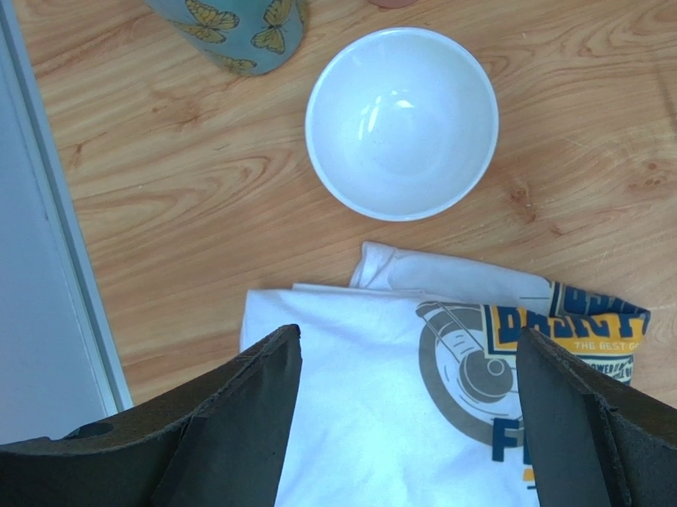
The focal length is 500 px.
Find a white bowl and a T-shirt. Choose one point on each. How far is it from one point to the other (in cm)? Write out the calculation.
White bowl: at (402, 116), depth ≈ 34.0 cm
T-shirt: at (409, 473), depth ≈ 32.8 cm
Offset across the image ≈ 24.0 cm
Depth offset = 34.0 − 32.8 = 1.2 cm
Total distance = √(offset across the image² + depth offset²) = √(24.0² + 1.2²) = 24.0 cm
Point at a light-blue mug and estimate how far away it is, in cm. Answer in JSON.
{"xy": [245, 31], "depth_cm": 30.4}
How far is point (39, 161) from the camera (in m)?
0.426
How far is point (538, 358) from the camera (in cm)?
12.2
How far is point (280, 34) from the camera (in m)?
0.329
